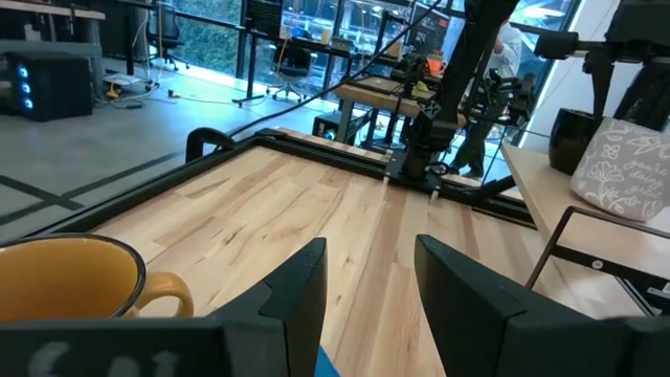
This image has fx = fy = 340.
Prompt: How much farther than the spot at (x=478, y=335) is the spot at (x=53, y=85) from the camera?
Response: 2640 millimetres farther.

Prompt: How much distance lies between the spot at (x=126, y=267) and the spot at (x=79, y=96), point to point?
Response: Looks like 3503 millimetres.

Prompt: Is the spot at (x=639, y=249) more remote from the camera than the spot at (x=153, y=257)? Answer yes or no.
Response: no

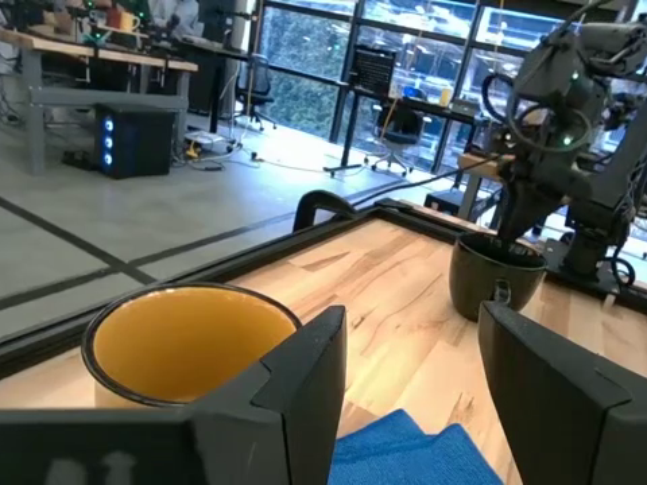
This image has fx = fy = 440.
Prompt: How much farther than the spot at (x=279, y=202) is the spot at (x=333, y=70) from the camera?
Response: 1233 millimetres farther.

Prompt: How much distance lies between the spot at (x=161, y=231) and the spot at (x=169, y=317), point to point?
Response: Looks like 2526 millimetres.

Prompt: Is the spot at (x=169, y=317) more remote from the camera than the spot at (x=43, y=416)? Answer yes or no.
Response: yes

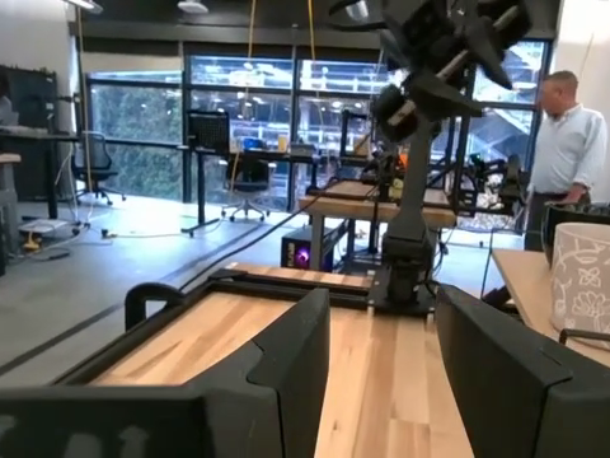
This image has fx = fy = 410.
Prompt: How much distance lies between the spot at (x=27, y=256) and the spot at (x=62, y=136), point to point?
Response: Looks like 1143 millimetres.

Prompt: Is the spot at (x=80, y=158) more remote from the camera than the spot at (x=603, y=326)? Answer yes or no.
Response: yes

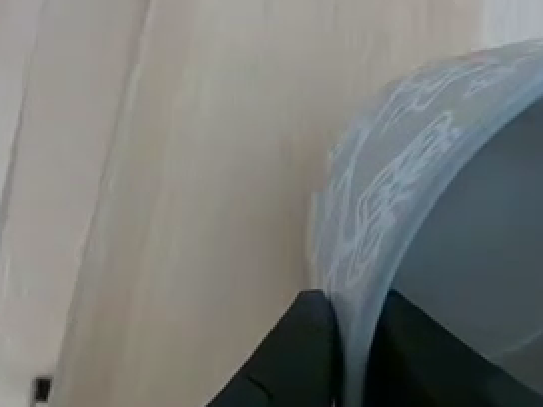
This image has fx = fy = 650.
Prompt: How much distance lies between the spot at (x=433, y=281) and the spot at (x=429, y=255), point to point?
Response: Looks like 7 millimetres.

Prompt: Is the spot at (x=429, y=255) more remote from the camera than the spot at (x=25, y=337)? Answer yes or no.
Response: no

